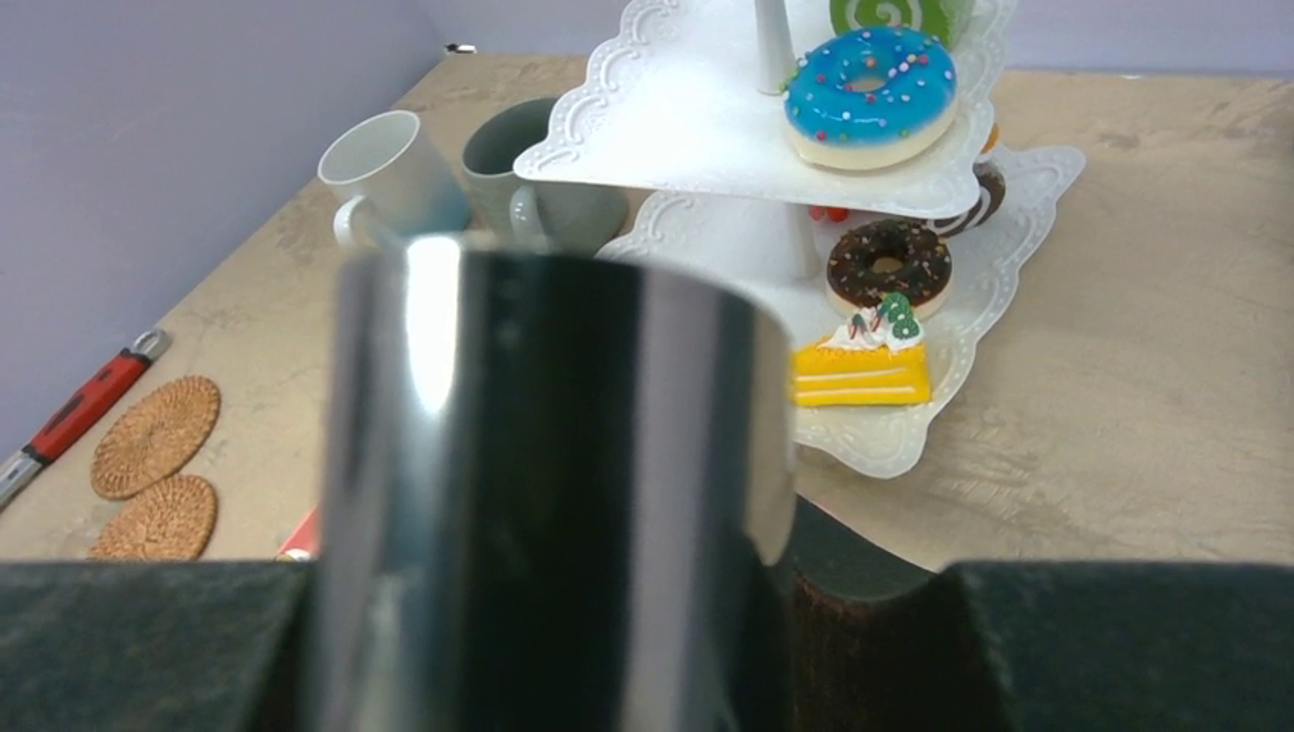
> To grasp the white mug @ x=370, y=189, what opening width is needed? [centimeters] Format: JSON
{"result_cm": 8.6}
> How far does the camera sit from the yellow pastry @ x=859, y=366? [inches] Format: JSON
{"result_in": 12.7}
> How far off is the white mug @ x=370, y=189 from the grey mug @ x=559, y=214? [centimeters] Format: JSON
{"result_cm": 15.0}
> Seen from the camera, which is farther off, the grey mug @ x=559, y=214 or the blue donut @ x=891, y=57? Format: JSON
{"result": "grey mug"}
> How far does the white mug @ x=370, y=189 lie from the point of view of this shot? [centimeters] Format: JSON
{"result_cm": 47.9}
